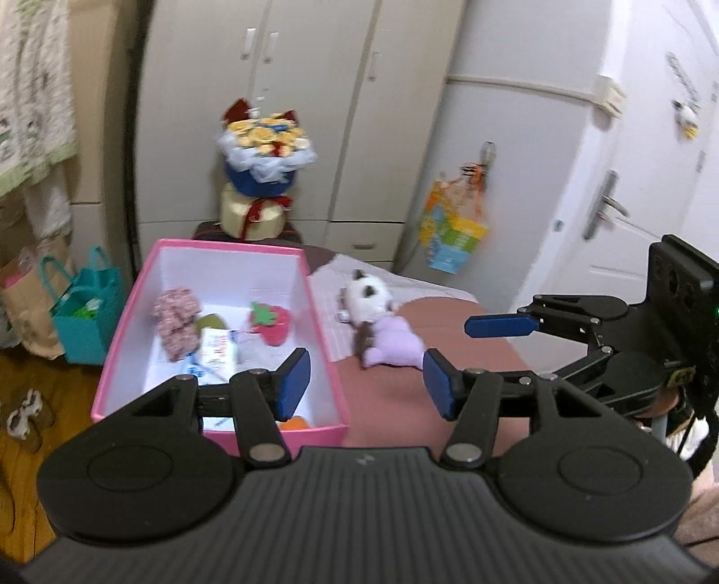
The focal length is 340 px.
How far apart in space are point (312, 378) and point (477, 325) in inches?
7.25

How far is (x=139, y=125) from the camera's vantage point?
76.6cm

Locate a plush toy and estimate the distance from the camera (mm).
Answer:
[382, 326], 498 mm

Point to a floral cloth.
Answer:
(176, 321)

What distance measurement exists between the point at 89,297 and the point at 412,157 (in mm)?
1272

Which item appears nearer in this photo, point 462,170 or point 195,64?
point 195,64

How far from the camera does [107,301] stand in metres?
0.801

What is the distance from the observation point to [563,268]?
34.21 inches

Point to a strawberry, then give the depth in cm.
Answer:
(270, 324), 42.6 cm

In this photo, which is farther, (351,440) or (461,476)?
(351,440)

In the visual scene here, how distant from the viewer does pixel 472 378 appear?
10.3 centimetres

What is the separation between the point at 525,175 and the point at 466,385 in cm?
91.0

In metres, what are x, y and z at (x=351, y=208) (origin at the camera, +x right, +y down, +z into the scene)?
(-0.045, -0.263, 1.268)

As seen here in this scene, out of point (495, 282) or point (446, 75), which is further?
point (446, 75)

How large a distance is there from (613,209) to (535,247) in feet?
1.087

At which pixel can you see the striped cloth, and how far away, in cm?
(326,301), 55.6 cm

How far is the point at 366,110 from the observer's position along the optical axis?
106.5 centimetres

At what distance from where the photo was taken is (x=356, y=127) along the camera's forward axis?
1.087 metres

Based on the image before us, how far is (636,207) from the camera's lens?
0.836 meters

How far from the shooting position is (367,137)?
1.125 metres

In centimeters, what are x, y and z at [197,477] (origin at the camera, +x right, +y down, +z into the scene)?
(-3.0, 3.7, 4.8)
